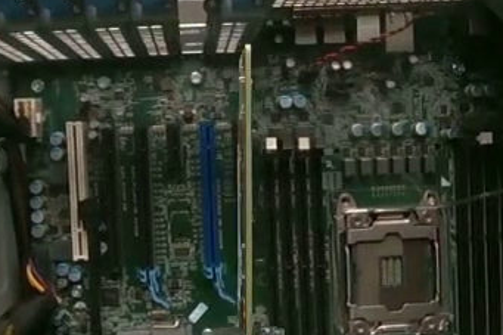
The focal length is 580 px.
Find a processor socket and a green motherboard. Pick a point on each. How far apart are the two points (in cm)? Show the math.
Processor socket: pixel (390, 282), depth ≈ 37.5 cm
Green motherboard: pixel (360, 154), depth ≈ 37.5 cm
Gap across the image ≈ 8.5 cm
Depth gap = 37.5 − 37.5 = 0.0 cm
Distance = √(gap across the image² + depth gap²) = √(8.5² + 0.0²) = 8.5 cm
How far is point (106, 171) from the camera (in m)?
0.368
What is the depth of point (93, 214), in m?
0.354
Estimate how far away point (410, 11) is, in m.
0.345
